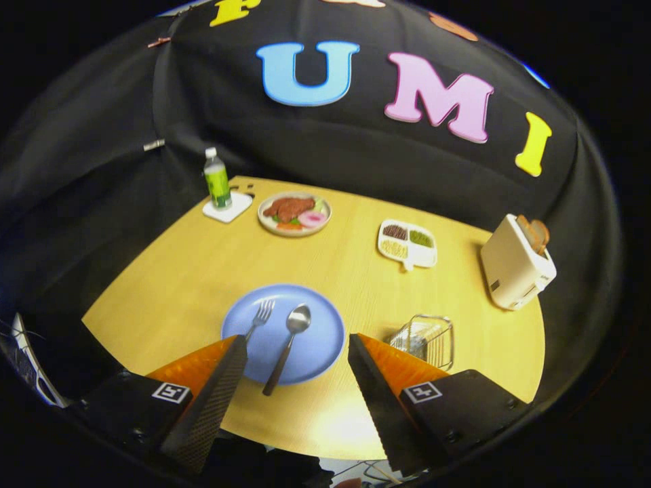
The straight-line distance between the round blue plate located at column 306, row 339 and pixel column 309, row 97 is 76.9 centimetres.
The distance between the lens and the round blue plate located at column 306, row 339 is 33.6 centimetres.
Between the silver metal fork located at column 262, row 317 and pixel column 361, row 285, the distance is 21.2 centimetres.
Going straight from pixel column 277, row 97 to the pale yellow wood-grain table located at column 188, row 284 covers 71.9 centimetres.
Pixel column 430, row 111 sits 51.4 centimetres from the camera.
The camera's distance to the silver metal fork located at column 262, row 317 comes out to 36.0 centimetres.
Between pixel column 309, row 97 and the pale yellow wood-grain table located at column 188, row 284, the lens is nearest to the pale yellow wood-grain table located at column 188, row 284.
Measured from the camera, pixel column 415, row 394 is 6.3 centimetres away.
